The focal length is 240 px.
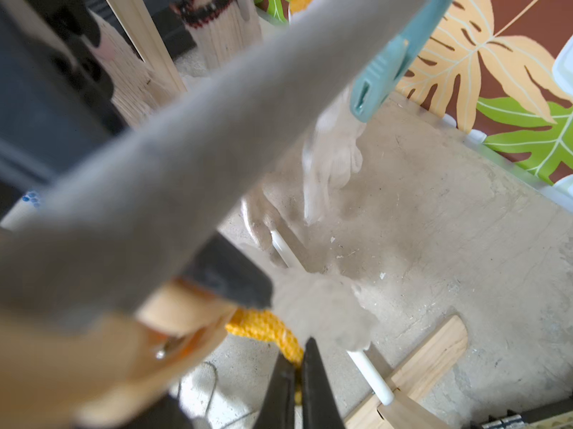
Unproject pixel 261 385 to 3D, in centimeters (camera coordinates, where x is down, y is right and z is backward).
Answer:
(16.8, -2.6, -25.5)

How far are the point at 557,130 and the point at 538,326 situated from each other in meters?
0.23

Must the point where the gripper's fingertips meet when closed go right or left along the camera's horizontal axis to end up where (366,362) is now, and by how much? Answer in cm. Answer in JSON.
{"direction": "right", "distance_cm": 7.8}

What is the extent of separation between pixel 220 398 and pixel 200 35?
0.30m

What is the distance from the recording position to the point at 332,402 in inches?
2.53

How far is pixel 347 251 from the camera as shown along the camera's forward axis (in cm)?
29.8

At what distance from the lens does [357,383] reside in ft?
0.83

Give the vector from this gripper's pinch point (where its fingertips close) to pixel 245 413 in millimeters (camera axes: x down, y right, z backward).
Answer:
(139, -46, -153)

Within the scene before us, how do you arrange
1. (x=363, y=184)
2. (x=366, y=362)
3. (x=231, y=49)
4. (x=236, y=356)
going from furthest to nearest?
(x=363, y=184) > (x=236, y=356) > (x=366, y=362) > (x=231, y=49)

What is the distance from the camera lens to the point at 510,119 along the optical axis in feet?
1.04

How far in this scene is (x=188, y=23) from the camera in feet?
0.42

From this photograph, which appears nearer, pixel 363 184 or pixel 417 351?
pixel 417 351

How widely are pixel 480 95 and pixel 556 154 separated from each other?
12.3 centimetres

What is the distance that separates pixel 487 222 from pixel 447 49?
0.724 ft

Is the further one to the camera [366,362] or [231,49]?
[366,362]

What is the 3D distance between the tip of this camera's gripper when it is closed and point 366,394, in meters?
0.21

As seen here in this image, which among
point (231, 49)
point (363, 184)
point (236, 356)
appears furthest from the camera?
point (363, 184)

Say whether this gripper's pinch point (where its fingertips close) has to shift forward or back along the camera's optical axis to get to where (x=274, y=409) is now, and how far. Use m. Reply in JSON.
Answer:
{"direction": "back", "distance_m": 0.033}

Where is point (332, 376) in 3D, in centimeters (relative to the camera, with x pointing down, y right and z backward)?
(16.1, 4.9, -25.5)

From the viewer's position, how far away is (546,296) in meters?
0.27

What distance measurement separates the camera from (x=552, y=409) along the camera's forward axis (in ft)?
0.73

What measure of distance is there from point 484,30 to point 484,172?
163mm

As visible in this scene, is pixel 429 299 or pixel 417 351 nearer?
pixel 417 351

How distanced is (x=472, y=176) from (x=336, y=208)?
199 mm

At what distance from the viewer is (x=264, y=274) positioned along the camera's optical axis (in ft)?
0.12

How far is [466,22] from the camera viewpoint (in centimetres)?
27.9

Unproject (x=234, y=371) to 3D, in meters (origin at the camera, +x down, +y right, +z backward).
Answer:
(0.157, -0.055, -0.261)
